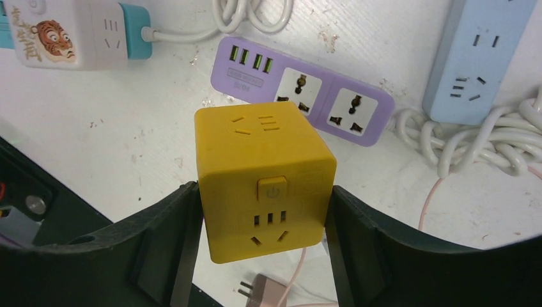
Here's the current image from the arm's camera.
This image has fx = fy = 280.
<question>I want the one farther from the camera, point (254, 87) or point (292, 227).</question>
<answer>point (254, 87)</answer>
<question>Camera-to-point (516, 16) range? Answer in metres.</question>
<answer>about 0.190 m</answer>
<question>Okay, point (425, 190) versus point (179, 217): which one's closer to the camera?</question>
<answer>point (179, 217)</answer>
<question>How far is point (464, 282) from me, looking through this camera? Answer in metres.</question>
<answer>about 0.047 m</answer>
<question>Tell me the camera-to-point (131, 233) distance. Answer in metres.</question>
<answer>about 0.077 m</answer>
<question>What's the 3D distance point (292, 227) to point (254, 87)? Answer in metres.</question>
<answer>about 0.150 m</answer>
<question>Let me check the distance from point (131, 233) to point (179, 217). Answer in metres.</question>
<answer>about 0.029 m</answer>
